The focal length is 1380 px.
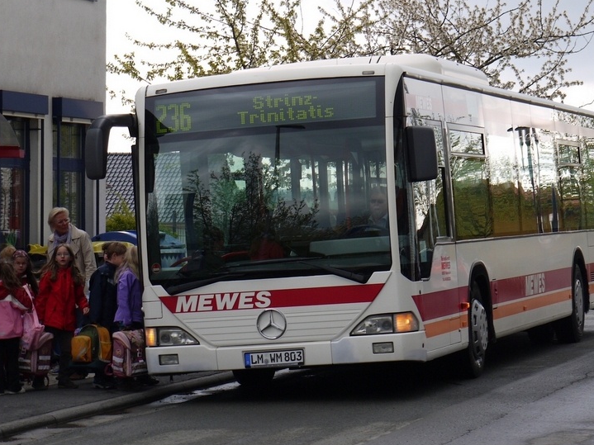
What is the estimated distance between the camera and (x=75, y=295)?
48.0 feet

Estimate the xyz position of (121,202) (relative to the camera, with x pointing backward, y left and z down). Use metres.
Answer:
(-63.80, 8.10, -0.91)

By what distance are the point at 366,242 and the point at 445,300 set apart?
135cm

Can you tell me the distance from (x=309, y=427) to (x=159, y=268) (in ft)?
8.33

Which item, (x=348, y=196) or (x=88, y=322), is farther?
(x=88, y=322)

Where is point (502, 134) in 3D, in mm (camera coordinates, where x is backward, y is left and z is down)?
(-16369, -2445, -1041)

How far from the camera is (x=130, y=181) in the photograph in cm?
6963

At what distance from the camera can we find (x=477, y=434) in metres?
10.6

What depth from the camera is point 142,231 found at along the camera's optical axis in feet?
43.4

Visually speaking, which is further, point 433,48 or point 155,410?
point 433,48

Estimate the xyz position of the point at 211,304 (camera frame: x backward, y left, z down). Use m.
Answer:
(-12.88, 0.80, 0.76)

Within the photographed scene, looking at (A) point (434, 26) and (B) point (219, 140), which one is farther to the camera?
(A) point (434, 26)

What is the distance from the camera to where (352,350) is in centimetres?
1251

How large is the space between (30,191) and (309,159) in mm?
10357

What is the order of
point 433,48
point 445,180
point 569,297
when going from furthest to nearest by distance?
point 433,48 > point 569,297 > point 445,180

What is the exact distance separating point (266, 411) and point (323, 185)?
215 cm

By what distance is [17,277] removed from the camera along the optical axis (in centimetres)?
1418

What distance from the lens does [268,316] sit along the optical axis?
500 inches

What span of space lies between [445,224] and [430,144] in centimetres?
150

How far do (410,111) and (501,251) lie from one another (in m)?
3.25

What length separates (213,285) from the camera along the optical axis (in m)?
12.9

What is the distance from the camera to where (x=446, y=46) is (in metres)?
39.6

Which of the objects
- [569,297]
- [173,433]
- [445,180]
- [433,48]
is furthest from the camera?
[433,48]
